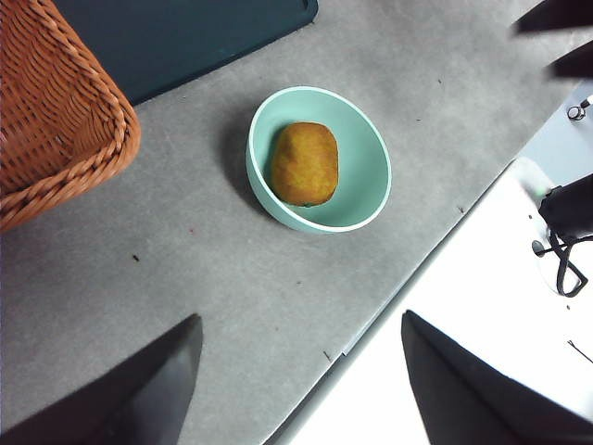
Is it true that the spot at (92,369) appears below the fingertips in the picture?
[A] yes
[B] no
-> [A]
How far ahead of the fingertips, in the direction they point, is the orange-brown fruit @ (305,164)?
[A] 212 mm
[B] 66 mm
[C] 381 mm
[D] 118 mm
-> [A]
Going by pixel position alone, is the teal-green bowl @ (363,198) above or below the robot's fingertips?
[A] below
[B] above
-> [B]
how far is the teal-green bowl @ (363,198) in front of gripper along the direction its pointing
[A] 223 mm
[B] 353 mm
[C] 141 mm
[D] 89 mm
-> [A]
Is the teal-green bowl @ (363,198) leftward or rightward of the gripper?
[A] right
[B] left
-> [A]
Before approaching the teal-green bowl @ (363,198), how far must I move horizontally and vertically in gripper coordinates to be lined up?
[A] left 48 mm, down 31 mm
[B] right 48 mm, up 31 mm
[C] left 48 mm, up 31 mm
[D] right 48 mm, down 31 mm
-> [D]
